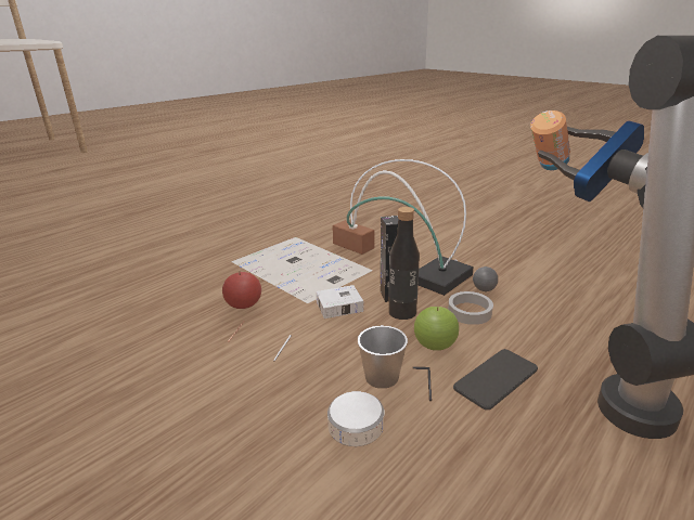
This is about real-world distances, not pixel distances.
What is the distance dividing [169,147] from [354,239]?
57.12 inches

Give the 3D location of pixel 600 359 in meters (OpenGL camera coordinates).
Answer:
(0.465, -0.182, -0.867)

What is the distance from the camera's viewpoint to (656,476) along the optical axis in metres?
0.642

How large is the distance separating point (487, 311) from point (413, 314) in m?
0.150

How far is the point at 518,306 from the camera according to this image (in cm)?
103.5

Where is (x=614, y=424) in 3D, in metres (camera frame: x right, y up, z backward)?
(0.408, -0.251, -0.720)

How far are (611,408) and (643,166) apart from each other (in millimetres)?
383

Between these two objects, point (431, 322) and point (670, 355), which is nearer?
point (670, 355)

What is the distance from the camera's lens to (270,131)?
8.718 ft

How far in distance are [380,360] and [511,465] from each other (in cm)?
24.4

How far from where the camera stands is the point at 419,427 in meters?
0.738

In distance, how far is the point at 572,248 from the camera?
1284 mm

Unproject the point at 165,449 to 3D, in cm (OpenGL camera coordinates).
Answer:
(-26.1, -27.4, -72.1)

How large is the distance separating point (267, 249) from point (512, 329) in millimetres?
674

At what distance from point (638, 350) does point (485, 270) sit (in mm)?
430

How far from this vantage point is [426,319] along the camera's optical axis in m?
0.876

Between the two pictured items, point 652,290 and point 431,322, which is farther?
point 431,322

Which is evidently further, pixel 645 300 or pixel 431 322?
pixel 431 322

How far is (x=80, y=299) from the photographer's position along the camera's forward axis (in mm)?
1109

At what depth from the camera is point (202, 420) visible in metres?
0.768

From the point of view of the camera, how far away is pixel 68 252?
1.327m
